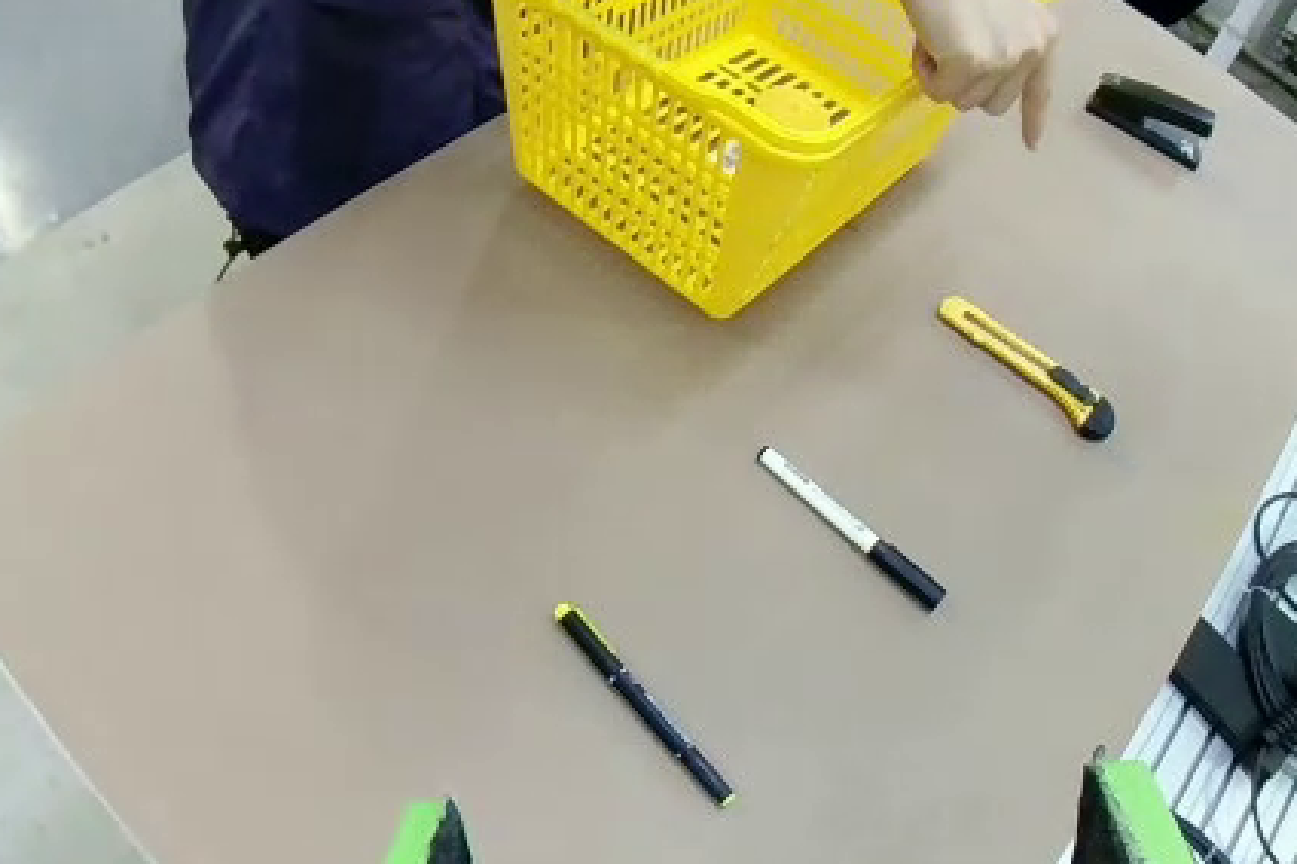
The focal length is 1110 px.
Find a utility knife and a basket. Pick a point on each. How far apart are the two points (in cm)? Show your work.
Utility knife: pixel (1026, 364), depth ~ 73.1 cm
Basket: pixel (706, 120), depth ~ 54.6 cm
Difference in the image plane ~ 24.4 cm
Depth difference = 73.1 - 54.6 = 18.5 cm
Straight-line distance = sqrt(difference in the image plane**2 + depth difference**2) = sqrt(24.4**2 + 18.5**2) = 30.6 cm
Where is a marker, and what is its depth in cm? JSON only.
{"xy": [849, 529], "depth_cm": 63.3}
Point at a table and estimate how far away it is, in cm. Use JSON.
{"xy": [340, 517], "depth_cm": 57.7}
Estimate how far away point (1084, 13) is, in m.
1.050
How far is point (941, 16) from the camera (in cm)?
51.4
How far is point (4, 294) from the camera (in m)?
1.643
